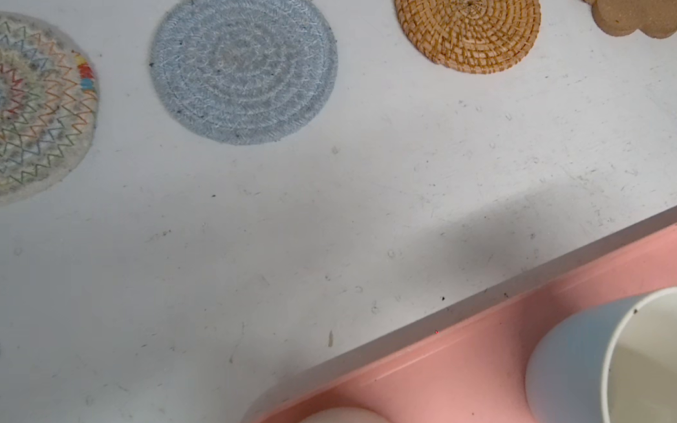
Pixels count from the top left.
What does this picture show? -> It shows a white surface with several coaster-like mats along the top and part of a pink tray holding a cup-like container at the lower right.
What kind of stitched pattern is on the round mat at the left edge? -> Colourful zigzag stitching
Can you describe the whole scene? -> A white, speckled surface fills most of the view, with a multicoloured stitched mat, a grey-blue round mat, a woven golden-brown mat and part of a brown scalloped object along the top. At the lower right is a pink tray with a pale blue, cup-like container that is white inside. A pale rounded object is just visible at the bottom edge.
How far back from the lens is the bare coasters at (x=244, y=62), in mm? Roughly is fine. Format: JSON -> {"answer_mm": 290}
